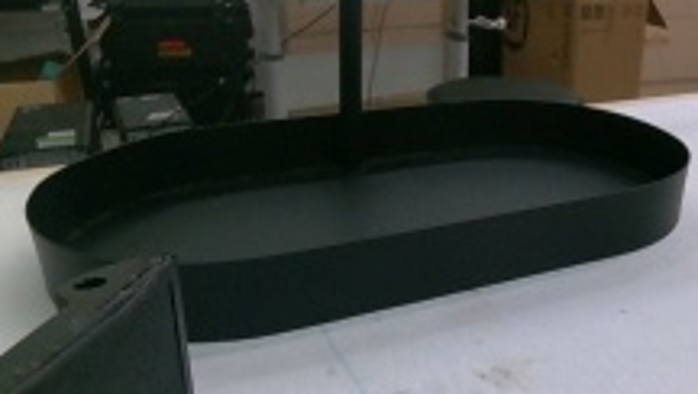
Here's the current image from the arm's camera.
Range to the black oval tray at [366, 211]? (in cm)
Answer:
34.5cm.
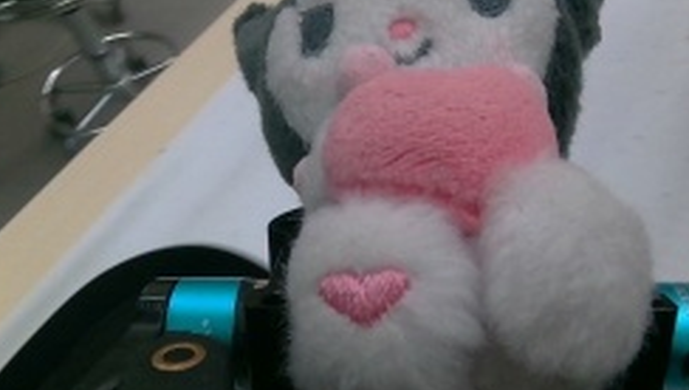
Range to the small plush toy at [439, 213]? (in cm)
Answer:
6.8cm.
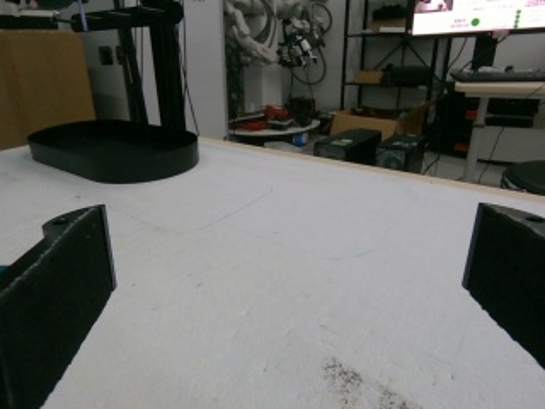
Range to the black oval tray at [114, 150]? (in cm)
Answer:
55.6cm.
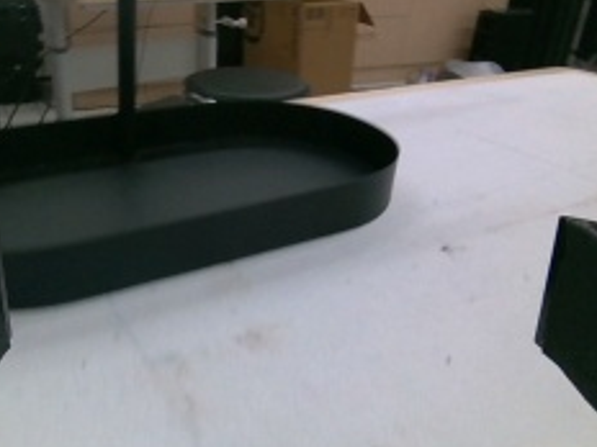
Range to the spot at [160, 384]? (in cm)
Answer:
19.8cm.
